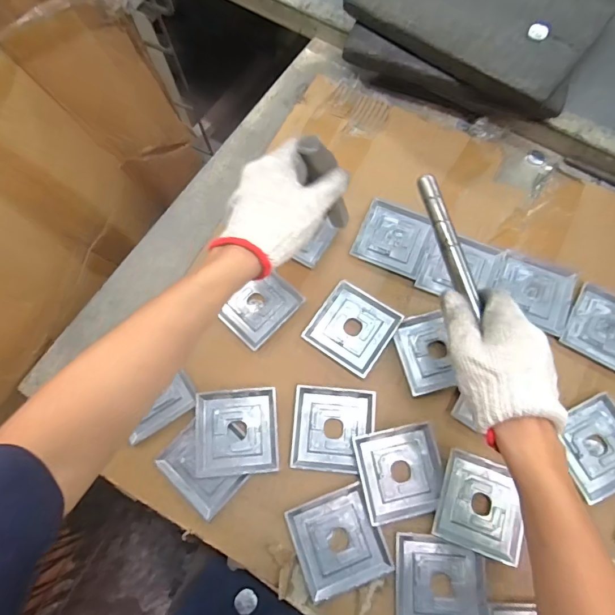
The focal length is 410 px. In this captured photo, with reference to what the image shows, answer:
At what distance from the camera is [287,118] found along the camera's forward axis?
0.600 meters

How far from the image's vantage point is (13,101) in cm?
48.4

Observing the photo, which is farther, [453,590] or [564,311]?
[564,311]

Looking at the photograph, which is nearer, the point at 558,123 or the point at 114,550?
the point at 558,123

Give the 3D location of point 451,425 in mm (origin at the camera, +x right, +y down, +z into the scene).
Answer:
(160, 132, 460)

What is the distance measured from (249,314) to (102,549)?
779 mm

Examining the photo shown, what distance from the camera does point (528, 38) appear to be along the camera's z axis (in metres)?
0.534

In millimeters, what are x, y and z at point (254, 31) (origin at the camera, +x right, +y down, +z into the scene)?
(-158, -823, 1228)

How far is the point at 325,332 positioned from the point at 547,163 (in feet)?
1.296

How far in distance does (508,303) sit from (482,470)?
0.202m

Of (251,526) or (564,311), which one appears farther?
(564,311)

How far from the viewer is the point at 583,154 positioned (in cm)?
56.7

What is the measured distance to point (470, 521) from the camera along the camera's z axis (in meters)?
0.421

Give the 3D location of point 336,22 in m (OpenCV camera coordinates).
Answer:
(0.044, -0.436, 0.630)

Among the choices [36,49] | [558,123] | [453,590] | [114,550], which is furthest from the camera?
[114,550]

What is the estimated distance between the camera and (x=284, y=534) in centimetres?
43.5

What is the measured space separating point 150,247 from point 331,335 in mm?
265

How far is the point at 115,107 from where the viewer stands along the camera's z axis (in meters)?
0.596

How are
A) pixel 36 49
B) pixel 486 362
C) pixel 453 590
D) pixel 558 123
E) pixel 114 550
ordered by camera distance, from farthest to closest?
pixel 114 550 > pixel 558 123 > pixel 36 49 > pixel 453 590 > pixel 486 362

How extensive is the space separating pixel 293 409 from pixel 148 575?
0.858 meters

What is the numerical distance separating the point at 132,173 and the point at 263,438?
19.87 inches

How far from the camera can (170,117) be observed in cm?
62.9

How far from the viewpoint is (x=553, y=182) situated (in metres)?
0.562
